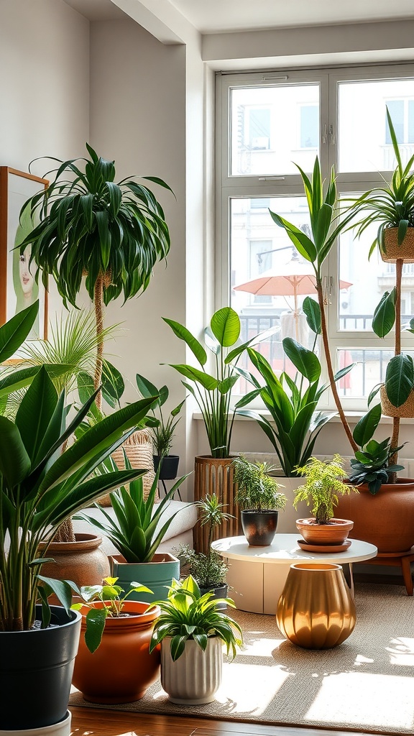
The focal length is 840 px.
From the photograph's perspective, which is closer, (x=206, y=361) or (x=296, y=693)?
(x=296, y=693)

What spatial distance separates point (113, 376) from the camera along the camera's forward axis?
13.6 feet

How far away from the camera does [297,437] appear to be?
4668 mm

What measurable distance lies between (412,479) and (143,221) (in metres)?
2.06

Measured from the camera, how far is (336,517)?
4500mm

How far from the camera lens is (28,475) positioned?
79.5 inches

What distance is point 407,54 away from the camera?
5.07 metres

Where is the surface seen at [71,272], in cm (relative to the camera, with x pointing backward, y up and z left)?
(-407, 46, 65)

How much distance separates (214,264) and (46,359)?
2531 millimetres

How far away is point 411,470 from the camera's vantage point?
194 inches

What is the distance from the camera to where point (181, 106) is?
5051mm

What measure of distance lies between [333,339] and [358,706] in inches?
112

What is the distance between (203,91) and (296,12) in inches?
31.2

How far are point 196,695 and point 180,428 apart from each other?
2.42 meters

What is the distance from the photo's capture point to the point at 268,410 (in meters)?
4.97

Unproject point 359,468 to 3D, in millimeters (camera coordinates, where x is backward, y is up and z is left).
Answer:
(-4531, -542, -819)

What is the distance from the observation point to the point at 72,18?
5.02 metres

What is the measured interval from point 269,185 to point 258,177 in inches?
3.4

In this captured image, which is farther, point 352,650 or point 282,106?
point 282,106

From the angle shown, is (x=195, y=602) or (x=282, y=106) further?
(x=282, y=106)

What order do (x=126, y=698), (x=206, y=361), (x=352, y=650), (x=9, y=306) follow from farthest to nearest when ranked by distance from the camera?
(x=206, y=361) → (x=9, y=306) → (x=352, y=650) → (x=126, y=698)

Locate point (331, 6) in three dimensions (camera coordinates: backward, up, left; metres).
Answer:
(-4.75, 2.04, -0.70)

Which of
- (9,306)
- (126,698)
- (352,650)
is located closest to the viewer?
(126,698)
